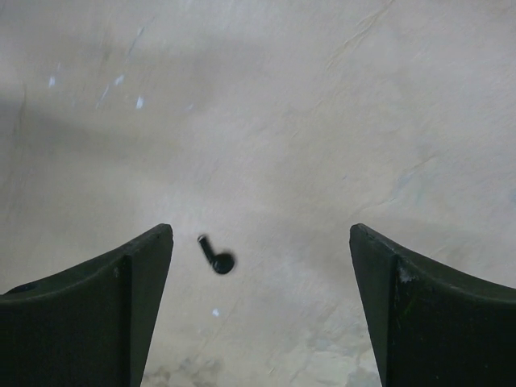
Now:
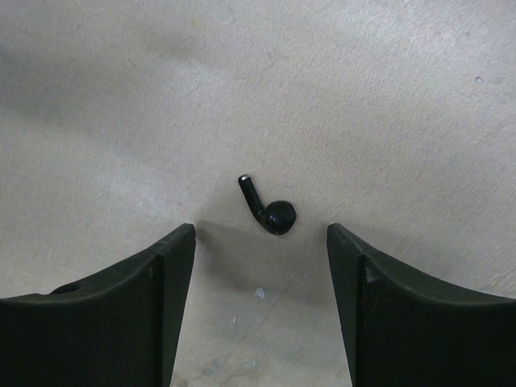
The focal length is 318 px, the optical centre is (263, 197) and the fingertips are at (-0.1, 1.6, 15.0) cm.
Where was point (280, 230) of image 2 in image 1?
[224, 272]
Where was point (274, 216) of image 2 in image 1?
[219, 263]
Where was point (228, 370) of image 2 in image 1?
[197, 366]
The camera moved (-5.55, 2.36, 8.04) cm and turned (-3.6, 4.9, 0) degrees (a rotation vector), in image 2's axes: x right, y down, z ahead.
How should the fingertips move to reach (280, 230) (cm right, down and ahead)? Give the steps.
Match in image 1: (224, 272)
Lens distortion: small
Corrected for the turn = (224, 272) rotated by (3.6, -4.9, 0) degrees = (197, 252)
Disparity in x = 197 - 280 = -83 px
Pixels from centre = 197 - 263 = -66 px
Depth = (focal length · move right - pixels from centre · move ahead) / disparity = (318 · (-5.55) - (-66) · 8.04) / (-83) = (-1764.9 - (-530.64)) / (-83) = -1234.26 / (-83) = 14.9 cm
Right of the camera = (x - centre x) · depth / focal length = (280 - 263) · 14.9 / 318 = 0.8 cm
Down from the camera = (y - centre y) · depth / focal length = (230 - 197) · 14.9 / 318 = 1.5 cm
Offset = (right, down, depth) - fingertips = (0.8, 1.5, 14.9) - (-0.1, 1.6, 15.0) = (0.9, -0.1, -0.1) cm
Between the fingers? yes
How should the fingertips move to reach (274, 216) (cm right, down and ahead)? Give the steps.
Match in image 1: (219, 263)
Lens distortion: small
Corrected for the turn = (219, 263) rotated by (3.6, -4.9, 0) degrees = (192, 243)
Disparity in x = 192 - 274 = -82 px
Pixels from centre = 192 - 263 = -71 px
Depth = (focal length · move right - pixels from centre · move ahead) / disparity = (318 · (-5.55) - (-71) · 8.04) / (-82) = (-1764.9 - (-570.84)) / (-82) = -1194.06 / (-82) = 14.6 cm
Right of the camera = (x - centre x) · depth / focal length = (274 - 263) · 14.6 / 318 = 0.5 cm
Down from the camera = (y - centre y) · depth / focal length = (216 - 197) · 14.6 / 318 = 0.9 cm
Offset = (right, down, depth) - fingertips = (0.5, 0.9, 14.6) - (-0.1, 1.6, 15.0) = (0.6, -0.7, -0.4) cm
Between the fingers? yes
